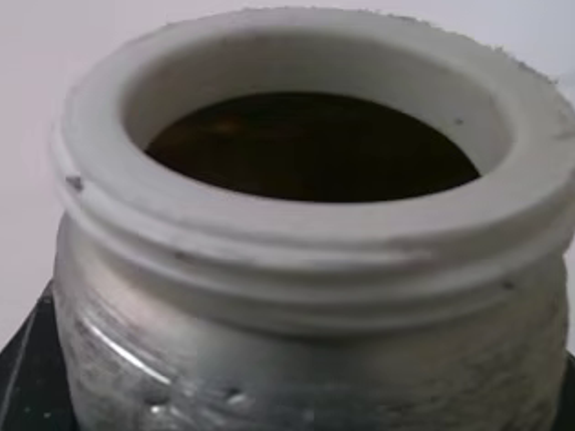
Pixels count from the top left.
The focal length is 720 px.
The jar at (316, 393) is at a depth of 2 in.
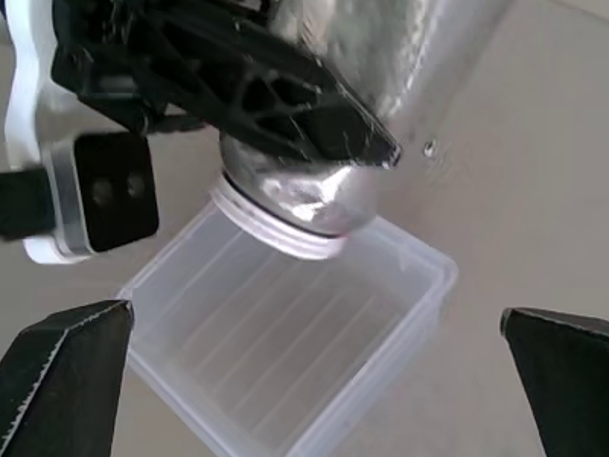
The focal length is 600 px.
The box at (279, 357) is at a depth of 10 in.
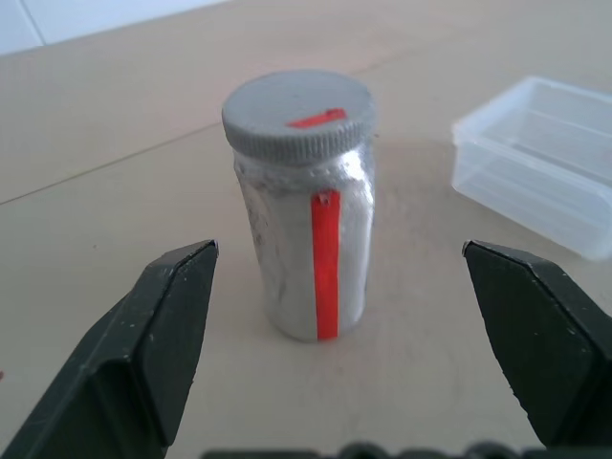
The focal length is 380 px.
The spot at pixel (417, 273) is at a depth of 8 in.
